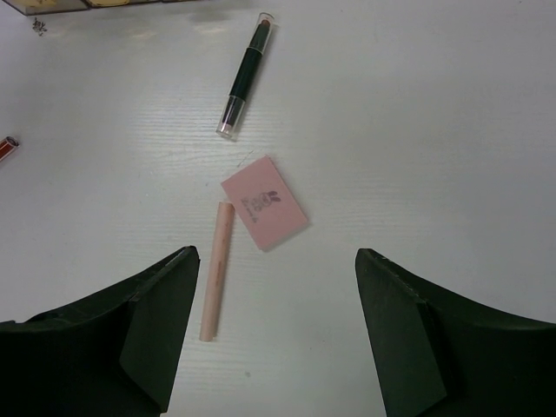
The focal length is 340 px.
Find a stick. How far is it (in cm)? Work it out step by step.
Location: (224, 219)
Edge pixels: (207, 340), (227, 202)
Size in the image = sqrt((227 - 207)^2 + (340 - 202)^2) = 139 px
Actual size ≈ 13.1 cm
Depth = focal length * actual size / size in the image = 340 * 13.1 / 139 = 32.0 cm
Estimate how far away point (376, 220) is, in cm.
30.7
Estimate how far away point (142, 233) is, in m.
0.335
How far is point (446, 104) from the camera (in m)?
0.305
